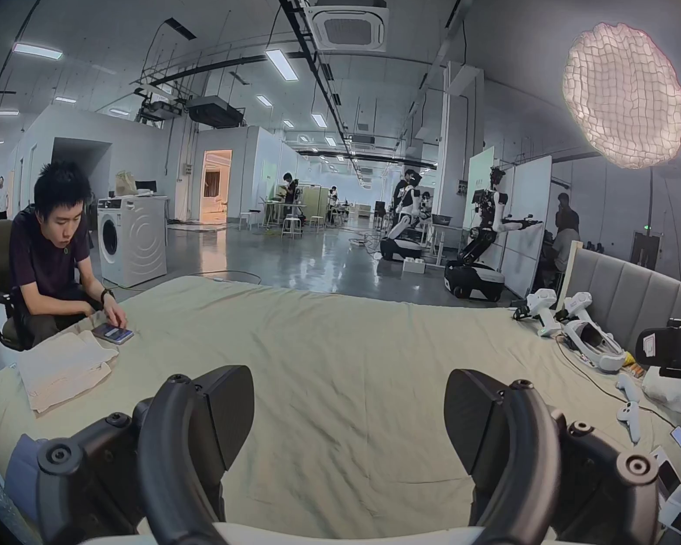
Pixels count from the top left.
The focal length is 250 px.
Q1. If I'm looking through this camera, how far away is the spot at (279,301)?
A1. 0.923 meters

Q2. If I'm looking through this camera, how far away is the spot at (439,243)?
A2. 3.837 meters

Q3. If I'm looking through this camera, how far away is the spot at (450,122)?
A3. 4.912 meters

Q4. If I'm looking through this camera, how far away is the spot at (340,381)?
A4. 0.520 meters

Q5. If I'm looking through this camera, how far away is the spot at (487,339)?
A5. 0.734 meters

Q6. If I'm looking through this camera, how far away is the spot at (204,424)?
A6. 0.065 meters

